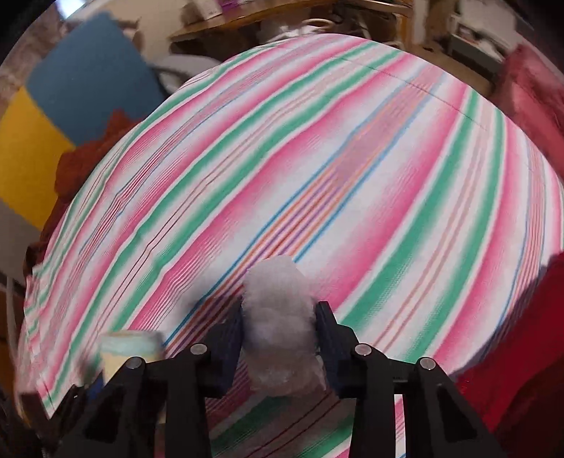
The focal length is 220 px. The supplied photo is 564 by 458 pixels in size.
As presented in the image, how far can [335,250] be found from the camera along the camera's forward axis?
165 mm

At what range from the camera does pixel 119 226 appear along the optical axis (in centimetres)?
22.6

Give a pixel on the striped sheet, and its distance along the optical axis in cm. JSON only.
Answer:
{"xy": [316, 177], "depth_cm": 19.5}

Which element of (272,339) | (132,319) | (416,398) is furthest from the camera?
(132,319)

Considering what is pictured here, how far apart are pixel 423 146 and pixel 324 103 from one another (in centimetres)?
12.5

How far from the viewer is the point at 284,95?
25.3 centimetres

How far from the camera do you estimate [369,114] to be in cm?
21.8

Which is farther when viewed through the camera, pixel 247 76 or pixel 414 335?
pixel 247 76

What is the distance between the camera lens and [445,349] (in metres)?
0.115

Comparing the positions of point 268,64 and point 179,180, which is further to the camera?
point 268,64

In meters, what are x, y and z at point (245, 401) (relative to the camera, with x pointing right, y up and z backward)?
(-0.028, -0.131, -0.130)

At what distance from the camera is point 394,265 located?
15.2 cm

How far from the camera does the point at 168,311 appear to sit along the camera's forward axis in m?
0.171

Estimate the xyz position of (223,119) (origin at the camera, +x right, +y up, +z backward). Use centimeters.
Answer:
(-7.5, 14.4, -25.7)

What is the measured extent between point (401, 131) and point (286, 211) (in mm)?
158

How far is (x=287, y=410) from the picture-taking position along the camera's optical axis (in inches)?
4.83

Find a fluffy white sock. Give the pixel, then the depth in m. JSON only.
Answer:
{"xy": [280, 328], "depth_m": 0.094}

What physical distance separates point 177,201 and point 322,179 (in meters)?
0.148

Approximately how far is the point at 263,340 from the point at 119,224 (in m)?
0.246
